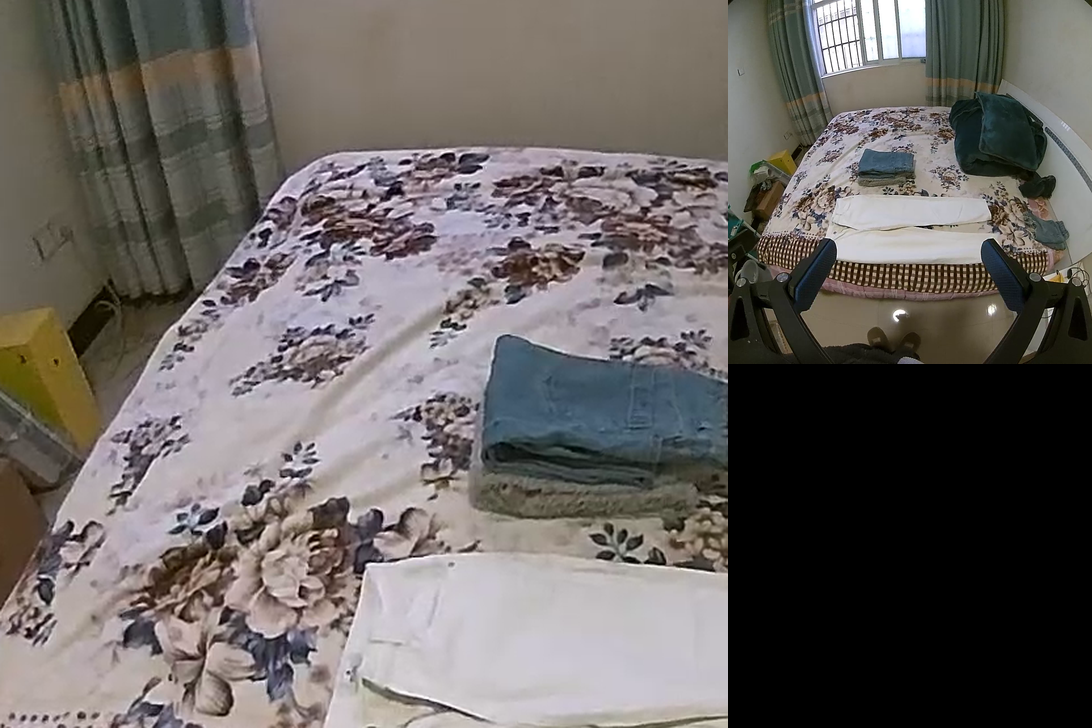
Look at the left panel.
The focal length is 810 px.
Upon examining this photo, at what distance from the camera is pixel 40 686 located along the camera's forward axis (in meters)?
0.878

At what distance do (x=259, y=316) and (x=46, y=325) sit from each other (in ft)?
2.757

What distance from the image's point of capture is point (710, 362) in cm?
112.9

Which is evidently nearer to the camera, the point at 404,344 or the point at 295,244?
the point at 404,344

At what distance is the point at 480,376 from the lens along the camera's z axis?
115.3cm

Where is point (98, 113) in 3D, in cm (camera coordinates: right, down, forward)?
(-81.3, -77.3, 225.8)

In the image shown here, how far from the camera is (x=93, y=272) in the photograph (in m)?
2.609

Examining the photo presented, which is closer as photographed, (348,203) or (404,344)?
(404,344)

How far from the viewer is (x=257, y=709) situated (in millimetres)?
789

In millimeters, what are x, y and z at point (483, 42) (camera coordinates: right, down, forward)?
(265, -854, 1987)

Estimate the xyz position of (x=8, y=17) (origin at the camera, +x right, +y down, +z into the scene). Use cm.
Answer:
(-107.9, -105.6, 205.6)

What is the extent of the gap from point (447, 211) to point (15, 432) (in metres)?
1.090

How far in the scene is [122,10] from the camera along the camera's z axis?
2.107 meters

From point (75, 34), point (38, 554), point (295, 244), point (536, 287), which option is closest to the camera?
point (38, 554)

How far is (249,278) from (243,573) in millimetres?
718

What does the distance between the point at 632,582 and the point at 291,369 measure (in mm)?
623

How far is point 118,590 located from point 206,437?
26.9 cm

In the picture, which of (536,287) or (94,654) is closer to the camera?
(94,654)

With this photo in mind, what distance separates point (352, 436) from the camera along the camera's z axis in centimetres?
109.3

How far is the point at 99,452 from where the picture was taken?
1.246m

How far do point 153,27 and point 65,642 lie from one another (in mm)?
1754

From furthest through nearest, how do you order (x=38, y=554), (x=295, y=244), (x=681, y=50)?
(x=681, y=50) → (x=295, y=244) → (x=38, y=554)

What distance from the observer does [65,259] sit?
2.457 meters
